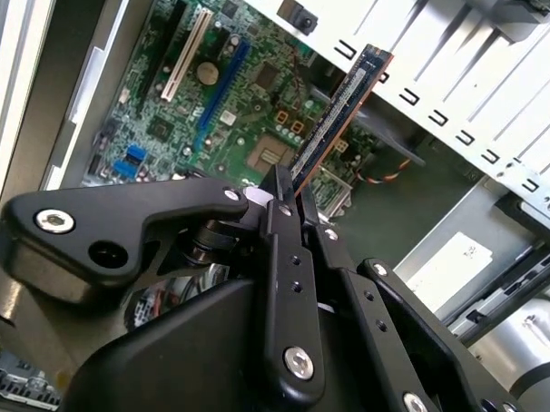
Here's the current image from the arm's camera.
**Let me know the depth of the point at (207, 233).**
In this image, the depth of the point at (207, 233) is roughly 10.1 centimetres.

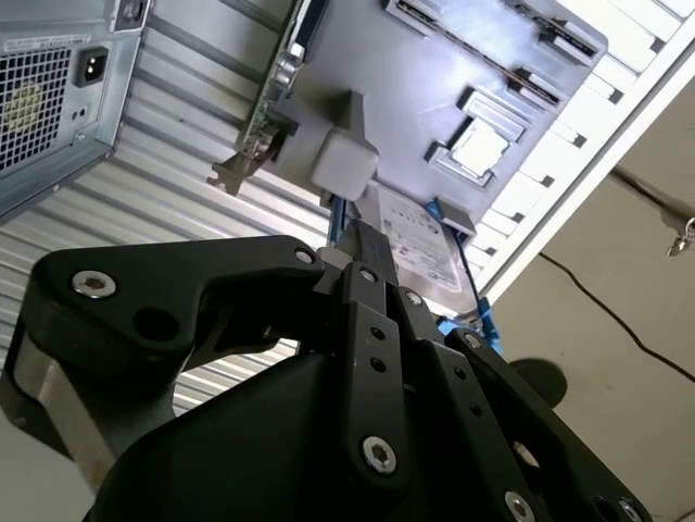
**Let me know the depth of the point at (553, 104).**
In this image, the depth of the point at (553, 104) is roughly 30.7 centimetres.

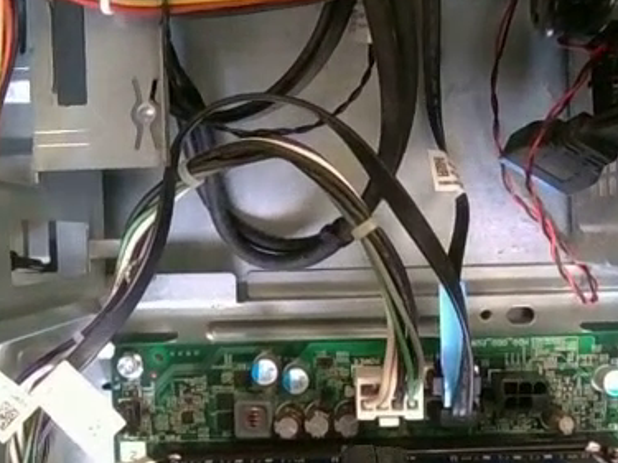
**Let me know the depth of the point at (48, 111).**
In this image, the depth of the point at (48, 111) is roughly 16.1 centimetres.

